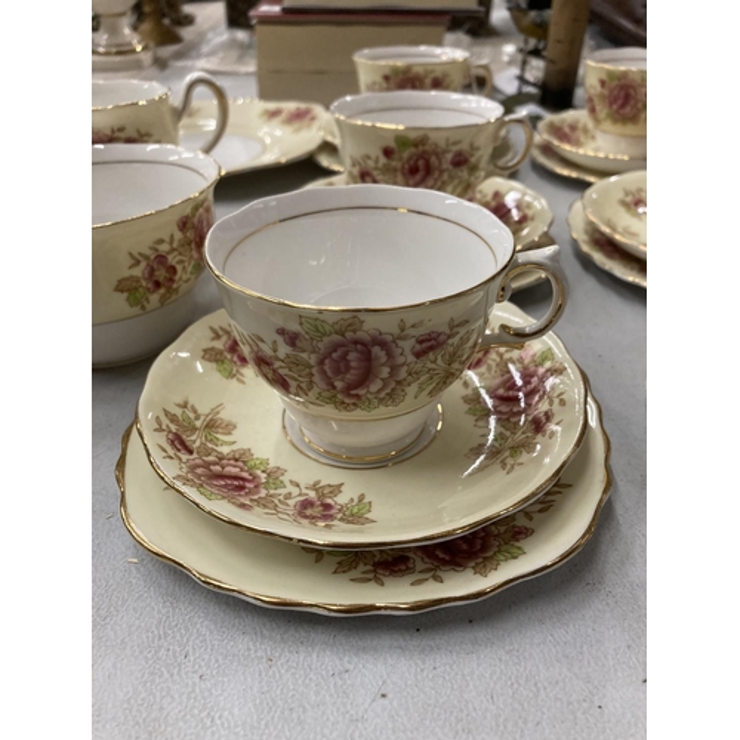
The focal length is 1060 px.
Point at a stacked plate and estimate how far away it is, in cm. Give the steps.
Pixel: (357, 515)
Endpoints: (122, 484), (610, 480)
Apparent size = sqrt((610 - 122)^2 + (484 - 480)^2) = 488 px
Real size ≈ 16.7 cm
Distance from the camera = focal length * real size / apparent size = 1060 * 16.7 / 488 = 36.3 cm
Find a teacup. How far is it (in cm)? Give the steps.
Pixel: (369, 307)
Endpoints: (230, 318), (564, 289)
Apparent size = sqrt((564 - 230)^2 + (318 - 289)^2) = 335 px
Real size ≈ 12.2 cm
Distance from the camera = focal length * real size / apparent size = 1060 * 12.2 / 335 = 38.6 cm
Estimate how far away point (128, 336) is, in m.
0.45
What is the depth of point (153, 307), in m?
0.45
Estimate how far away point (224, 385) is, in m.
0.42
